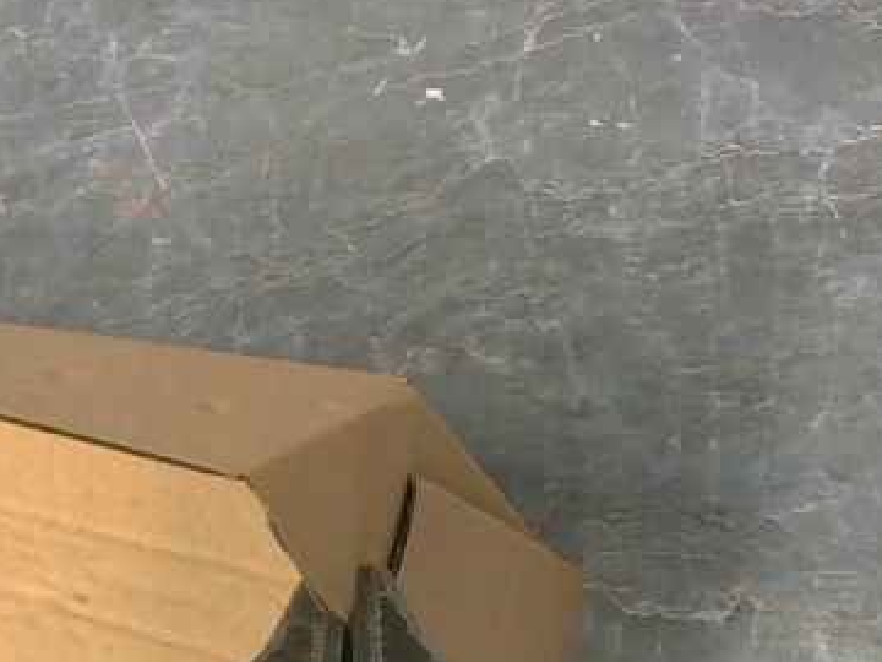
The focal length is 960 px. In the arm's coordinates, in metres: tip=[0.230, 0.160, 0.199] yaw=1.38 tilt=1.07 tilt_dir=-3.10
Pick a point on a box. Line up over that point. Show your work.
Box: at (50, 528)
Going straight down, the gripper lands at: (516, 597)
Offset right in the picture: about -0.062 m
Offset up in the picture: about 0.012 m
Picture right, in the arm's axes = (cos(yaw), sin(yaw)) = (cos(1.38), sin(1.38)) = (0.190, 0.982)
Picture up, in the arm's axes = (-sin(yaw), cos(yaw)) = (-0.982, 0.190)
Move = offset right * picture right + offset up * picture up = -0.062 * (0.190, 0.982) + 0.012 * (-0.982, 0.190) = (-0.024, -0.059) m
New position = tip + move = (0.230, 0.160) + (-0.024, -0.059) = (0.206, 0.101) m
Length of the move = sqrt((-0.024)^2 + (-0.059)^2) = 0.064 m
Lined up before moving (within 0.02 m)? 0.064 >= 0.02, so no
